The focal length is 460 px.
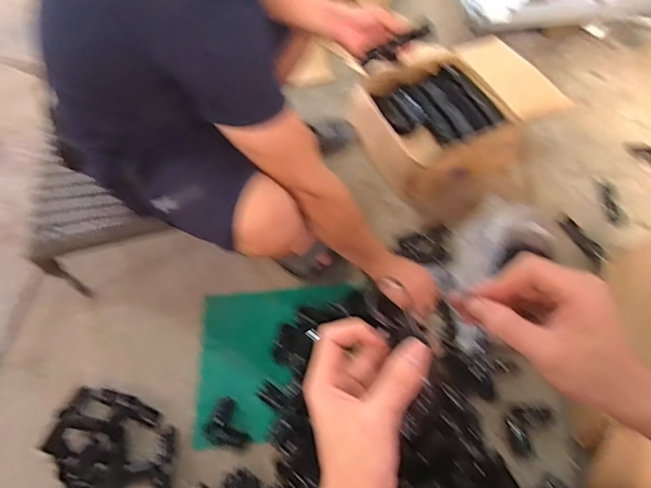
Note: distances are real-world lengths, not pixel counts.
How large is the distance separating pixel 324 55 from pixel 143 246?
0.772 m

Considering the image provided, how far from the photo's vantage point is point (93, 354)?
954mm

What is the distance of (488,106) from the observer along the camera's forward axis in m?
1.150

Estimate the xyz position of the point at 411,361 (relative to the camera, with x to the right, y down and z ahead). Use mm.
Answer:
(62, 84, 330)

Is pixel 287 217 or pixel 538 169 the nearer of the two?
pixel 287 217

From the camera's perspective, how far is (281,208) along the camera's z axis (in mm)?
678

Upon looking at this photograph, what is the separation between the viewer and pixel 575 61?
1356mm

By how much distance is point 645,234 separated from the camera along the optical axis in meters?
1.024

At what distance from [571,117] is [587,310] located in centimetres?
112.1

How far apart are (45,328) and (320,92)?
3.110ft

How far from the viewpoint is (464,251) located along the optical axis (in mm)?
947

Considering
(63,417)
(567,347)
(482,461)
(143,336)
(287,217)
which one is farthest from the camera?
(143,336)

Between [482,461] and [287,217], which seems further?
[482,461]

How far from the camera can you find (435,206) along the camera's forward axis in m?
1.097

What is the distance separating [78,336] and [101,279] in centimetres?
14.4

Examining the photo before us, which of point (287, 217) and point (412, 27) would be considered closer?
point (287, 217)

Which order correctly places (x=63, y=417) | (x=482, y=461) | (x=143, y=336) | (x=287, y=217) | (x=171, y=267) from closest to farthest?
(x=287, y=217), (x=482, y=461), (x=63, y=417), (x=143, y=336), (x=171, y=267)

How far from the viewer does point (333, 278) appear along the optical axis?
1002 mm

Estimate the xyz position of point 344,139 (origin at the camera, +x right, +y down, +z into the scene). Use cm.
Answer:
(5.0, -28.2, 123.9)

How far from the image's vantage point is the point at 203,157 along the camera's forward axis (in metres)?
0.673

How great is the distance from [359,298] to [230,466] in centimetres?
39.9

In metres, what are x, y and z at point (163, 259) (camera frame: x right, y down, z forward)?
(-0.382, 0.035, 1.082)

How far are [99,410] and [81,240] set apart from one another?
32.5 centimetres
